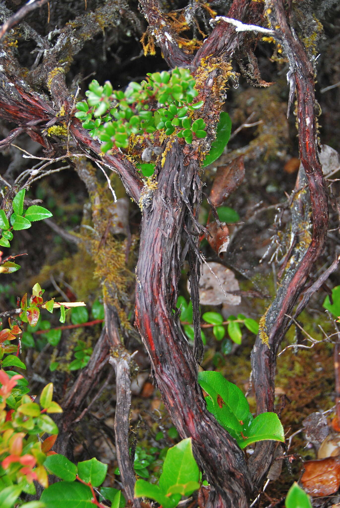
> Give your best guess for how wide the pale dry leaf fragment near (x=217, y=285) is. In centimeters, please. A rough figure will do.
6
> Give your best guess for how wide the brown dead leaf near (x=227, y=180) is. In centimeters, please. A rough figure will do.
3
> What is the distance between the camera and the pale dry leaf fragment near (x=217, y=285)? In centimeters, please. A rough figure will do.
54
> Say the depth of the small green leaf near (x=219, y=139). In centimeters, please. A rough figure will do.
47
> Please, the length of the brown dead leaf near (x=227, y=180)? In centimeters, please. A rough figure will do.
7
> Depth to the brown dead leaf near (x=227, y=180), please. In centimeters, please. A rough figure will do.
52
